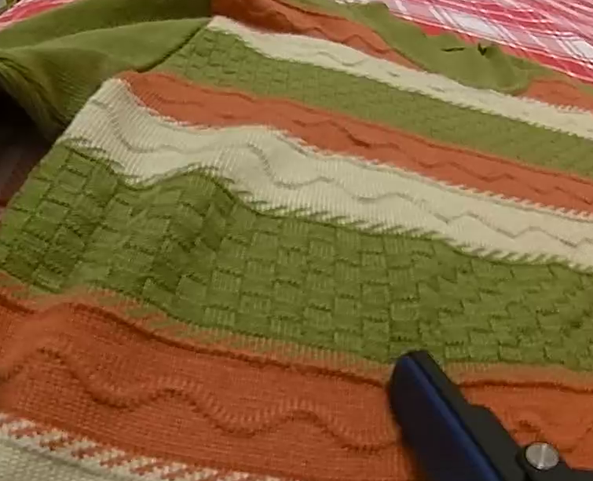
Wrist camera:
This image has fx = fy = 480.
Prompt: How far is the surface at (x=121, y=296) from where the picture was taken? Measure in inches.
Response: roughly 4.1 inches

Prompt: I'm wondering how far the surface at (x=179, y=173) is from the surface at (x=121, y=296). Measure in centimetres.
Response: roughly 4.7 centimetres

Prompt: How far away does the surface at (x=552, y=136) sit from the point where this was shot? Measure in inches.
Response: roughly 9.1 inches

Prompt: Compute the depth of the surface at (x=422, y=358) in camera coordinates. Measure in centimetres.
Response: roughly 10.4 centimetres

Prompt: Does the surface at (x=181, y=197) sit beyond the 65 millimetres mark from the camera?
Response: yes

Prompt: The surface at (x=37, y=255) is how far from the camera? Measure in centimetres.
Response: roughly 10.8 centimetres

